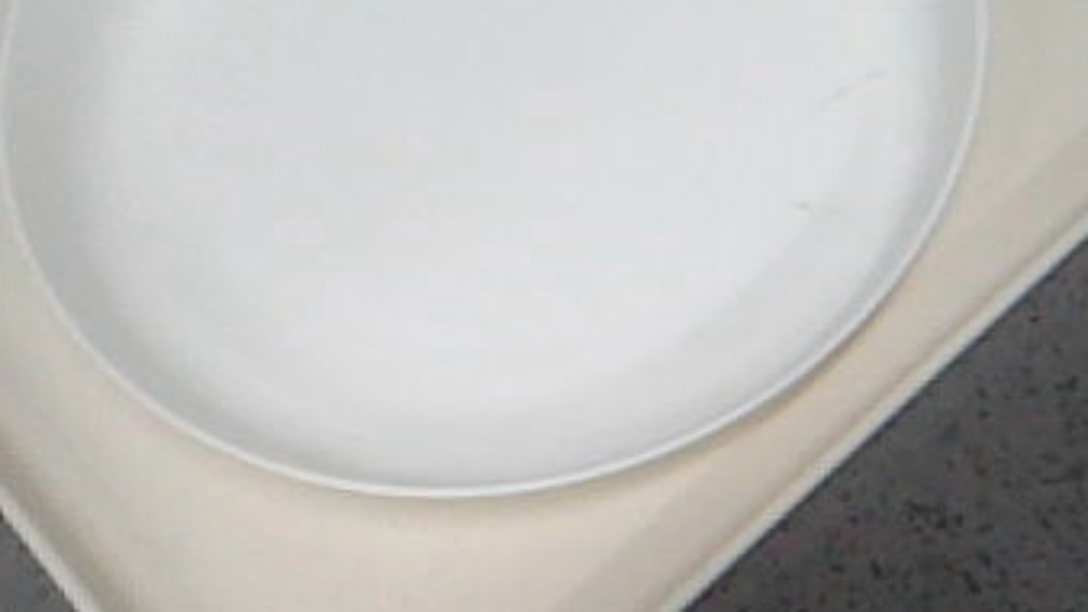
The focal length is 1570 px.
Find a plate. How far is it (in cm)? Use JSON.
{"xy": [487, 75], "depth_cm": 31.4}
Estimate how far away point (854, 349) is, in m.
0.287
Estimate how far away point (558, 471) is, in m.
0.274
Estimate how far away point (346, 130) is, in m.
0.313
